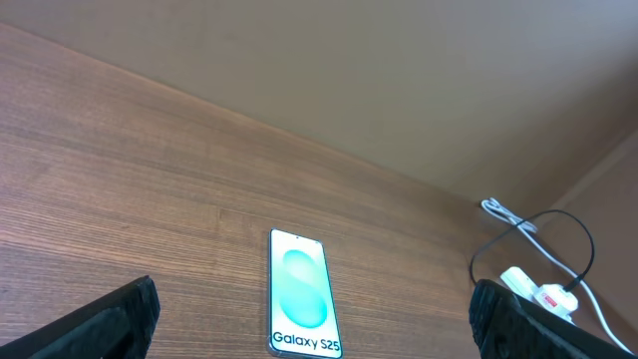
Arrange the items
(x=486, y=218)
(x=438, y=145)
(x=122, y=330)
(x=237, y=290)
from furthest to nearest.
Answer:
(x=486, y=218) → (x=438, y=145) → (x=237, y=290) → (x=122, y=330)

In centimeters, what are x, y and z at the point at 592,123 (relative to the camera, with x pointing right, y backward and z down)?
(67.8, -79.3, -14.2)

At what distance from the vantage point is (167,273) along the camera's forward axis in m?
0.27

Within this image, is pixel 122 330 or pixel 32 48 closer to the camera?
pixel 122 330

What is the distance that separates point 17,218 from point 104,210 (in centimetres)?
5.8

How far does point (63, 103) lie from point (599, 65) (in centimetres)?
98.0

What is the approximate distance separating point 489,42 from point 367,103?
260 millimetres

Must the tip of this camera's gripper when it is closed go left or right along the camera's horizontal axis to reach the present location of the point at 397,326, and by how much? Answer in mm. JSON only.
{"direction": "right", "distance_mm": 88}

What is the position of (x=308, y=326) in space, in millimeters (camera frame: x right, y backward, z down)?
(-10, -292, 132)

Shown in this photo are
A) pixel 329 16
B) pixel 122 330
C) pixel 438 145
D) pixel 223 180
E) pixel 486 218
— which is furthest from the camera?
pixel 486 218

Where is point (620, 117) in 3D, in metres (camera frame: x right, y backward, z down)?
(0.752, -0.799, -0.157)

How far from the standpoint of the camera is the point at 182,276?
0.916ft

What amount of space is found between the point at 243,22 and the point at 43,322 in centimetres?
46.5

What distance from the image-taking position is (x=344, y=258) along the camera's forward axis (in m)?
0.41

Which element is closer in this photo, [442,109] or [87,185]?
[87,185]

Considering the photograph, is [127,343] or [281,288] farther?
[281,288]

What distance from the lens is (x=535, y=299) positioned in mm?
533

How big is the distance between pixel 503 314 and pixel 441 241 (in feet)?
1.78

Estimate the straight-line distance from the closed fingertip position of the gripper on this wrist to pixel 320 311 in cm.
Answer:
23.6

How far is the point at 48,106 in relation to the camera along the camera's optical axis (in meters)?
0.36

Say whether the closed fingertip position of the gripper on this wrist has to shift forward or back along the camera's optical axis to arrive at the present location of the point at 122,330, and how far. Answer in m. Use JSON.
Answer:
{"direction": "back", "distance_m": 0.017}

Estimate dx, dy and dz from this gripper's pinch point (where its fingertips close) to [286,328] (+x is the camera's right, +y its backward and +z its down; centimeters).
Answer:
(-2.7, -18.5, 9.5)

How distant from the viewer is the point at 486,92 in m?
0.68

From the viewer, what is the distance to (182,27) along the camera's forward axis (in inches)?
19.69

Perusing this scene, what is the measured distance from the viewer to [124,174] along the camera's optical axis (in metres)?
0.34

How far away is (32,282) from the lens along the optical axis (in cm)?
21.9

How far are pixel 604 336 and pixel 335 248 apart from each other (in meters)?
0.60
